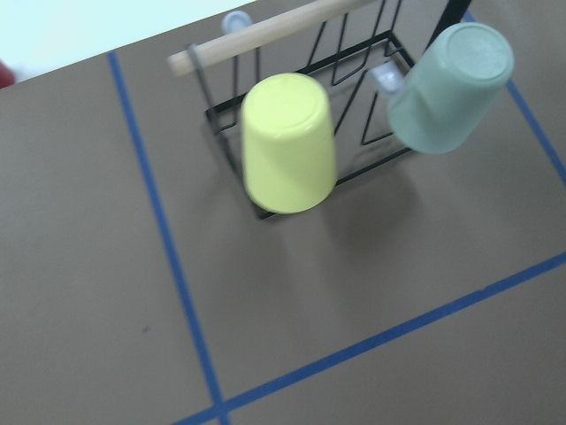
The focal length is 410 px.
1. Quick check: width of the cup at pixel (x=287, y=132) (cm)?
The real width of the cup at pixel (x=287, y=132) is roughly 6.4 centimetres.
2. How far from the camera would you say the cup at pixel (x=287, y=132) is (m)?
In this image, the depth of the cup at pixel (x=287, y=132) is roughly 0.256 metres.
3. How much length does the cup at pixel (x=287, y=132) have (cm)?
Measured along its longest side, the cup at pixel (x=287, y=132) is about 10.3 centimetres.
